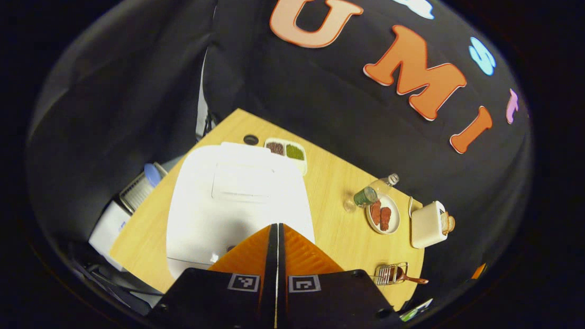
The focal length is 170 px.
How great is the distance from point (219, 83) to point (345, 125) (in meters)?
0.688

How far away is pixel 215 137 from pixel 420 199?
102.0 cm

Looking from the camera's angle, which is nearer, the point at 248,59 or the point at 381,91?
the point at 381,91

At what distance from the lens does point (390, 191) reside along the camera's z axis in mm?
710

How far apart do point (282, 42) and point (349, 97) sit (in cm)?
35.8

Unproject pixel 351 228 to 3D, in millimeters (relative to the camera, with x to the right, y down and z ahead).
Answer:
(199, 242, 503)

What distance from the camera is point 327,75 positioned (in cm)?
52.9

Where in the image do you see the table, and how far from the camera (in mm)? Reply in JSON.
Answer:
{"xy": [332, 219], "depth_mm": 503}

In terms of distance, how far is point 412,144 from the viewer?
0.549 metres

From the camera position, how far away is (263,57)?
568 millimetres

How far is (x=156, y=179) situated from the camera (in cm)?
94.2

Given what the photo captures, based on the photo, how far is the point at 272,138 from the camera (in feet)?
2.153

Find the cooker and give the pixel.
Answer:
(237,198)

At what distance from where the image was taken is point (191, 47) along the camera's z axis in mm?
468

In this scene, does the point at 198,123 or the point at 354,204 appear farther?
the point at 198,123

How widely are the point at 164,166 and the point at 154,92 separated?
73.3 centimetres

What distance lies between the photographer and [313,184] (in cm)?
57.3

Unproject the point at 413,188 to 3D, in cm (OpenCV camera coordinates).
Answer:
(60.0, 13.5, 67.0)

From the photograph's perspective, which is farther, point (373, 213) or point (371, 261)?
point (373, 213)
